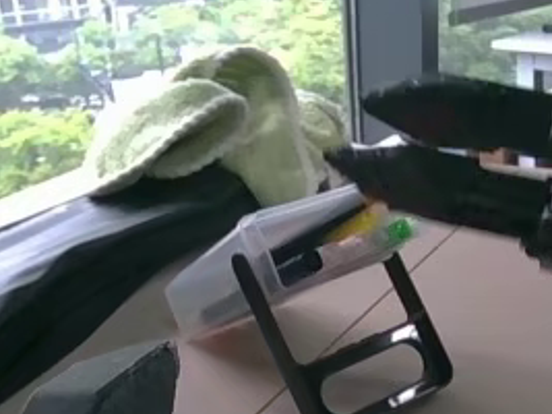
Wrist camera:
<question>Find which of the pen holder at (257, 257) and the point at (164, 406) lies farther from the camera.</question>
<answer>The pen holder at (257, 257).</answer>
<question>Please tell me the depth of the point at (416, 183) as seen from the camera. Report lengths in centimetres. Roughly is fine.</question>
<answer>It's about 28 centimetres away.</answer>
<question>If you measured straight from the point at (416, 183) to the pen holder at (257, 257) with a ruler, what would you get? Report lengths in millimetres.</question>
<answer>Roughly 79 millimetres.</answer>
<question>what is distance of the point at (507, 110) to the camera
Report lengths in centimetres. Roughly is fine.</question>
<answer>That's 28 centimetres.</answer>
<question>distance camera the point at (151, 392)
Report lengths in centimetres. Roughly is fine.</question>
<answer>Maybe 9 centimetres.</answer>
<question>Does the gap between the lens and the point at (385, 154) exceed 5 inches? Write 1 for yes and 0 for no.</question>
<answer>1</answer>
